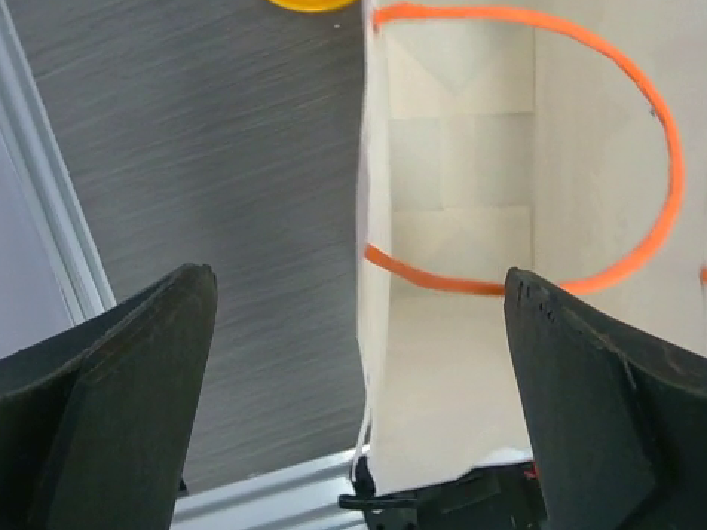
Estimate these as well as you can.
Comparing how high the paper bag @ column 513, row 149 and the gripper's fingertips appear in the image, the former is higher.
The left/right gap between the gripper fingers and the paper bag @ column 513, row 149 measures 112 millimetres to the right.
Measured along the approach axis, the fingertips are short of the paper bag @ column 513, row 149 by 229 millimetres.
